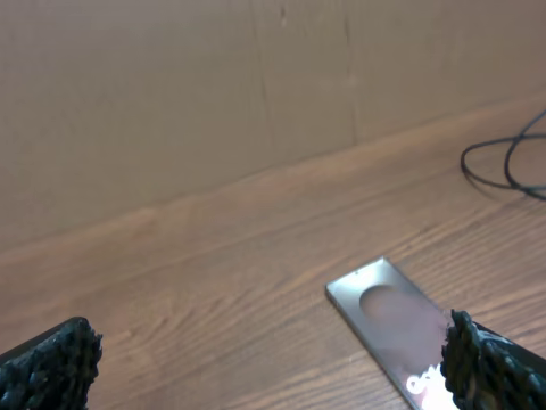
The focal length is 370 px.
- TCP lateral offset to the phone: 4.4 inches right.
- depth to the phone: 13.4 inches.
